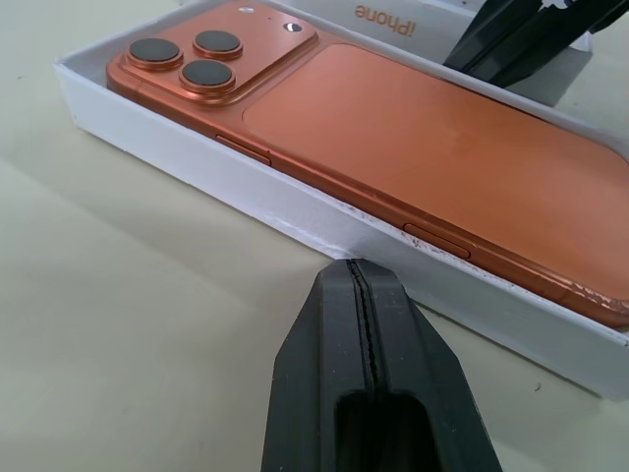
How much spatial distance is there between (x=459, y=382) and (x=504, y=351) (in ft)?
0.148

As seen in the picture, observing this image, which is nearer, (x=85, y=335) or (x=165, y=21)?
(x=85, y=335)

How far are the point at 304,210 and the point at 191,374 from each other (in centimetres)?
4.4

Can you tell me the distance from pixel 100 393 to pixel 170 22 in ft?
0.380

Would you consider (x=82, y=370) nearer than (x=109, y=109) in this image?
Yes

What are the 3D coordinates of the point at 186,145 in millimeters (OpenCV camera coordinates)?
(-32, -24, 100)

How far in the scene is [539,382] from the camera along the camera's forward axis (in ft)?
0.309

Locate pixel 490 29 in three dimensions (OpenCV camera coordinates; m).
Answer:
(0.063, -0.074, 0.136)

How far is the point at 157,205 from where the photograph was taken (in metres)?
0.107

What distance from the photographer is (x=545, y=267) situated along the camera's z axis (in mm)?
84

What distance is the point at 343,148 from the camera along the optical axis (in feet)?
0.321

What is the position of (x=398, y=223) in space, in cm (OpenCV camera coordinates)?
(2.0, -0.3, 9.0)

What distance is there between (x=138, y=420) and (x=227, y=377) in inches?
0.73

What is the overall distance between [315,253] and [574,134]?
0.098 m

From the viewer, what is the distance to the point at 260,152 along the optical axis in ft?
0.312

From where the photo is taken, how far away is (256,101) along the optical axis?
0.106 meters

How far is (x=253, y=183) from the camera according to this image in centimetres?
9.8

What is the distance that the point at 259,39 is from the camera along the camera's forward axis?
12.7 centimetres

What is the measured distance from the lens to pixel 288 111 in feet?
0.345

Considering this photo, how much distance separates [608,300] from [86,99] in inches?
5.35
